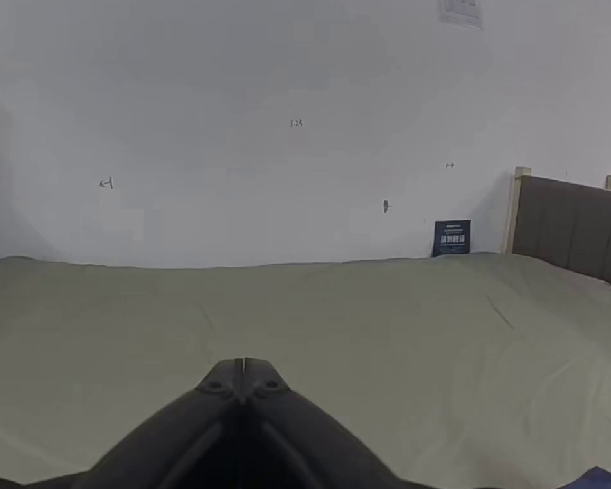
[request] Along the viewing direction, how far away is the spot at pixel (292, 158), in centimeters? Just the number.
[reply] 118.7
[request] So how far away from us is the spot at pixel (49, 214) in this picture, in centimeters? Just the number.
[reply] 104.7
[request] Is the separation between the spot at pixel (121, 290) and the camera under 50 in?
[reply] yes
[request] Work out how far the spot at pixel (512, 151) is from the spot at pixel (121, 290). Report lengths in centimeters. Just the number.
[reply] 154.5
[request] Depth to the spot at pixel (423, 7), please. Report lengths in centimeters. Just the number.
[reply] 114.4
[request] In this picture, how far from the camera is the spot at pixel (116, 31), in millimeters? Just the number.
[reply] 943
